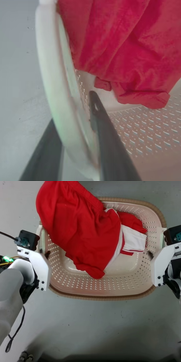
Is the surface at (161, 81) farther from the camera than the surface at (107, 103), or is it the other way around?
Ranking the surface at (161, 81) and the surface at (107, 103) by depth, the farther comes out as the surface at (107, 103).
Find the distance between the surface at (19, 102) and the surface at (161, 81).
The estimated distance from the surface at (161, 81) to the surface at (19, 102) is 0.256 metres.
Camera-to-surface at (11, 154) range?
The range from the camera to the surface at (11, 154) is 0.250 metres.
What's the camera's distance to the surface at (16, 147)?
Looking through the camera, the surface at (16, 147) is about 0.249 metres away.
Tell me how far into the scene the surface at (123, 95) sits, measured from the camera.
Measured from the camera, the surface at (123, 95) is 0.235 metres away.
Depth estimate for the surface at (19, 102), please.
The depth of the surface at (19, 102) is 0.235 metres.
